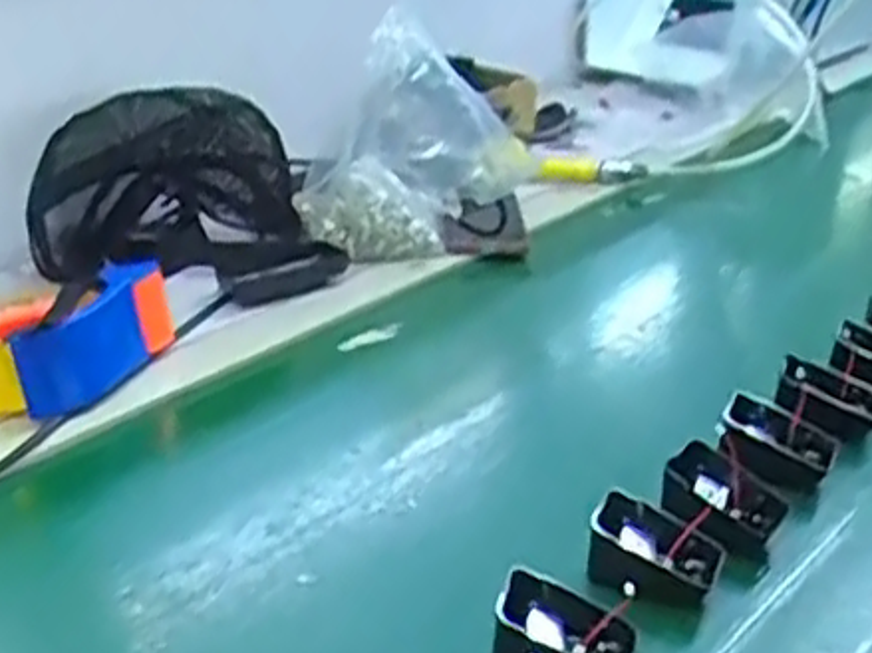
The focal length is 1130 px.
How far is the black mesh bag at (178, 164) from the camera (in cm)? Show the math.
Edges: (25, 217), (348, 257)
True size ~ 28.4 cm
Size in the image = sqrt((348 - 25)**2 + (257 - 217)**2) = 325 px
Depth = focal length * true size / size in the image = 1130 * 28.4 / 325 = 98.7 cm
